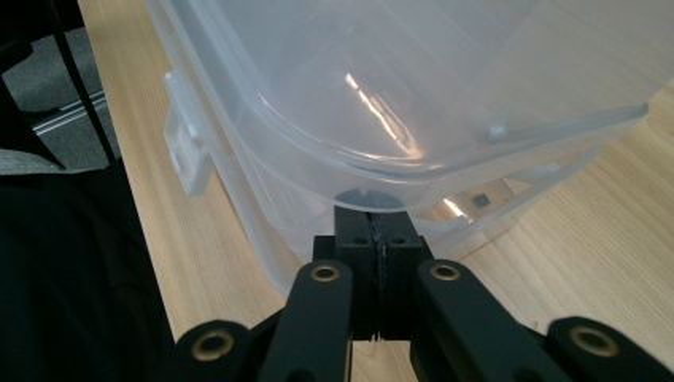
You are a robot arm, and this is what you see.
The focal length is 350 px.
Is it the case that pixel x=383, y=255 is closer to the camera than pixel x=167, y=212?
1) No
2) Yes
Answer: 2
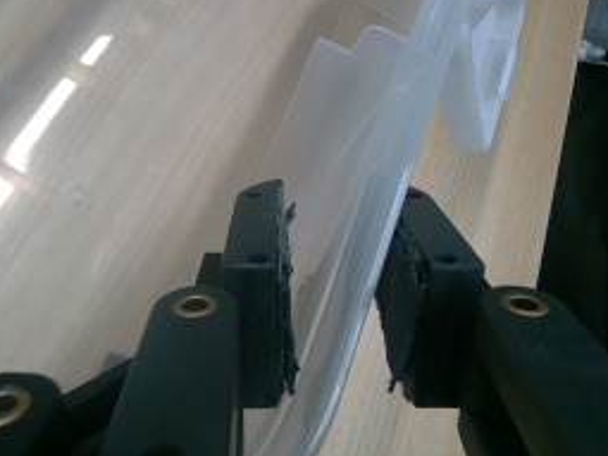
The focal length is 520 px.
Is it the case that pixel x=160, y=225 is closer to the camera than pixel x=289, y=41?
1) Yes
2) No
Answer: 1
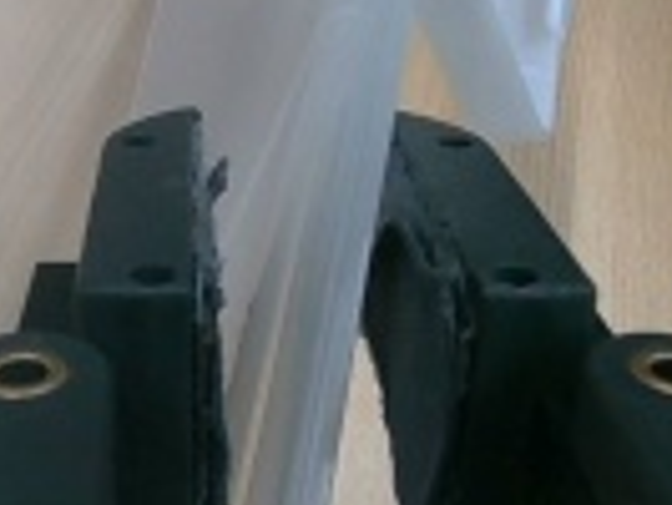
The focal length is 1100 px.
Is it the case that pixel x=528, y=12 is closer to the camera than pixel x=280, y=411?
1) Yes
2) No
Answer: 2
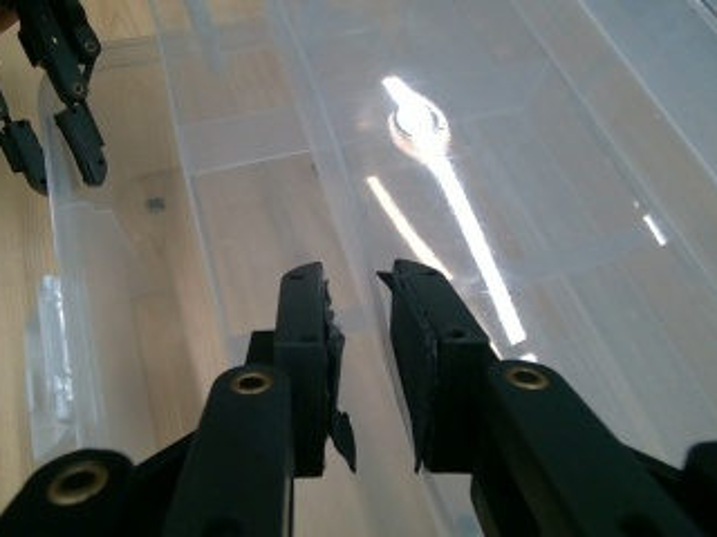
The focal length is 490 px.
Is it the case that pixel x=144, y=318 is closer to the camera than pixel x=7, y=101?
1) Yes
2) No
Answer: 1
